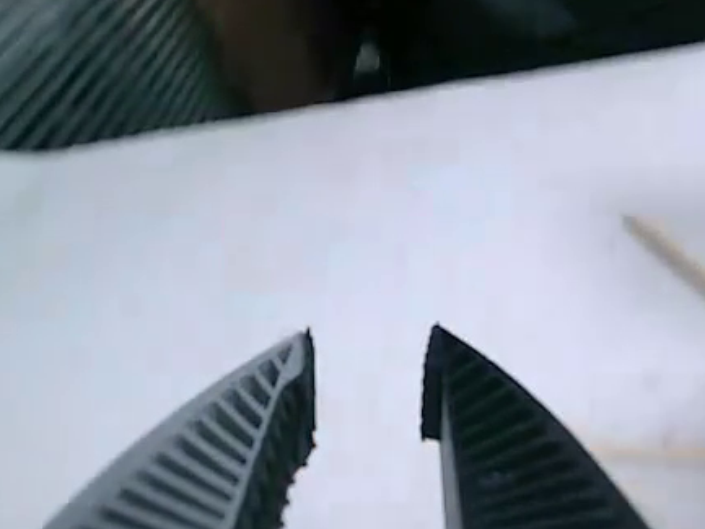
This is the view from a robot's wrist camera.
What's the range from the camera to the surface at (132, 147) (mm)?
566 mm.
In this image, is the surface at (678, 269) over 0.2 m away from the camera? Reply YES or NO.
YES.
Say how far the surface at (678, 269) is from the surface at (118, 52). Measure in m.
Just about 0.782 m.
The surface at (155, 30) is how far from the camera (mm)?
It's roughly 988 mm from the lens.
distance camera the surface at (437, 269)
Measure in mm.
Somewhere near 376 mm.
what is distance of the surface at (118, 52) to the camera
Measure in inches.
That's 36.1 in.
